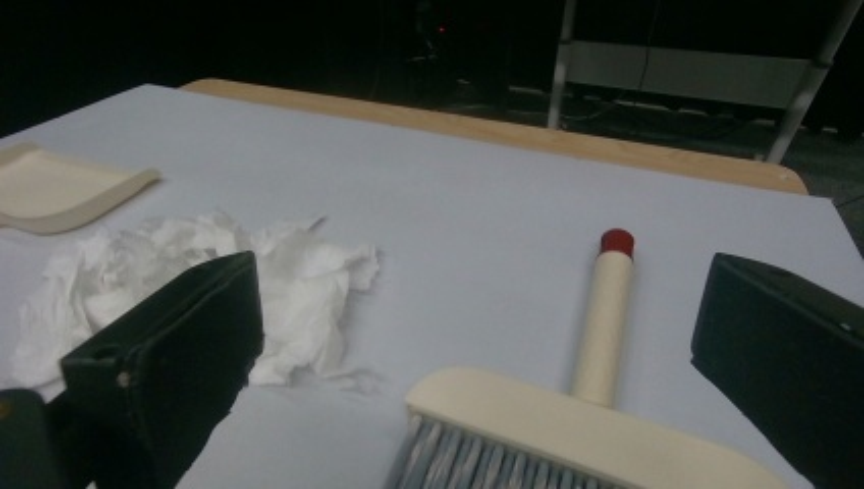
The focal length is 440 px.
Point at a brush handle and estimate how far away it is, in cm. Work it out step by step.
Location: (596, 373)
Edge pixels: (588, 313), (624, 320)
Apparent size = √((624 - 588)² + (320 - 313)²) = 37 px
Physical size ≈ 2.0 cm
Distance = focal length · physical size / apparent size = 440 · 2.0 / 37 = 23.8 cm
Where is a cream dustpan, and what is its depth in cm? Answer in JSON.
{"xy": [62, 188], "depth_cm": 40.4}
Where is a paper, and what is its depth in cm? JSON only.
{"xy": [106, 269], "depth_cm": 27.9}
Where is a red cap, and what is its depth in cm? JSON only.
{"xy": [616, 241], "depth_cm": 28.8}
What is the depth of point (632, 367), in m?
0.239
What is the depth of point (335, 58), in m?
1.557
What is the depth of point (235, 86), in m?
0.664
